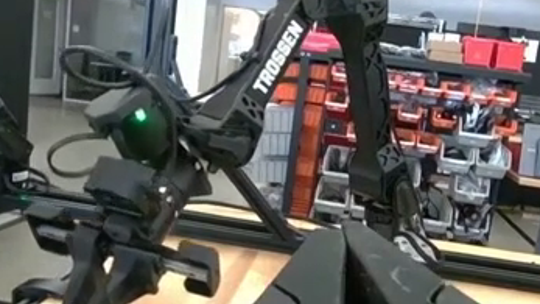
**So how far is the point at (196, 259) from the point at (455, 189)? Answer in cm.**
approximately 203.6 cm

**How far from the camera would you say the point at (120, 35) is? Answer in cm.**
approximately 461.4 cm

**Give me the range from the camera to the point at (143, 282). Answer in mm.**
approximately 447 mm

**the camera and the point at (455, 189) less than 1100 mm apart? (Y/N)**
N

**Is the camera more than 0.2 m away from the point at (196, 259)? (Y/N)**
Y

